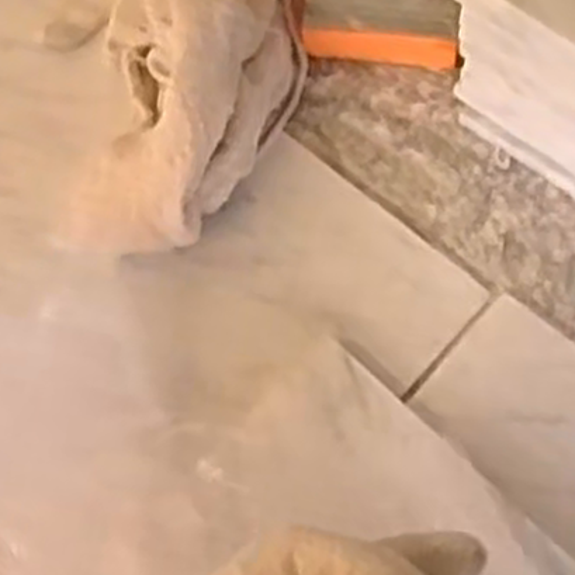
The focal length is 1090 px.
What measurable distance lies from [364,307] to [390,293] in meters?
0.016

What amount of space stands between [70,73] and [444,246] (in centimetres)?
24.8

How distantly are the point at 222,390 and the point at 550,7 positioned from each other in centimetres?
25.1

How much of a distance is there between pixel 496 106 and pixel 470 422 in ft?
0.574

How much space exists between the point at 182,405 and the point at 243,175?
0.131 metres

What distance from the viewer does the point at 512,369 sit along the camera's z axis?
57.7 centimetres

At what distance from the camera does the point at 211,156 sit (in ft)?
1.902

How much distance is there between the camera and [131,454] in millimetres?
552

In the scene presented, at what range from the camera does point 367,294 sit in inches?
23.45

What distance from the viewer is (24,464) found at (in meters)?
0.541

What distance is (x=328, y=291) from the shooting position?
1.953ft

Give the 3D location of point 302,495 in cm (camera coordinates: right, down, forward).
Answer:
(0.8, 10.3, 53.8)

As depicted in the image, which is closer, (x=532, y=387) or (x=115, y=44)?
(x=532, y=387)

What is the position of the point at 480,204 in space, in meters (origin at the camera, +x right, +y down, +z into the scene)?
(0.112, -0.048, 0.629)

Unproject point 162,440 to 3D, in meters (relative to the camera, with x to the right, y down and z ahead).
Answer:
(-0.063, 0.078, 0.557)

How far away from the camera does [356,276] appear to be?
1.966 feet

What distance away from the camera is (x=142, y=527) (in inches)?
20.83

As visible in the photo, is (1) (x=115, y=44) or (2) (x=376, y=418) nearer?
(2) (x=376, y=418)

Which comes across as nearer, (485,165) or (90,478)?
(90,478)

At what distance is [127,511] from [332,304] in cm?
15.4

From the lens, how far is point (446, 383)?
57.8 cm
